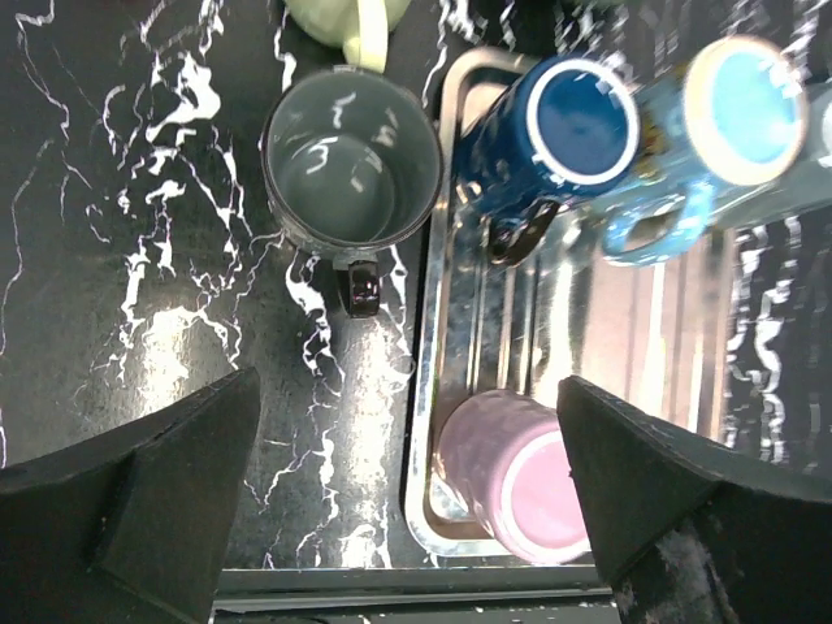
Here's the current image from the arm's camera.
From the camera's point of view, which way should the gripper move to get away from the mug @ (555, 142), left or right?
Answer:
left
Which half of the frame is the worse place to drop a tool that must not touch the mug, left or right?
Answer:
right
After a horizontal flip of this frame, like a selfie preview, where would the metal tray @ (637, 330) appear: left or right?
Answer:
left
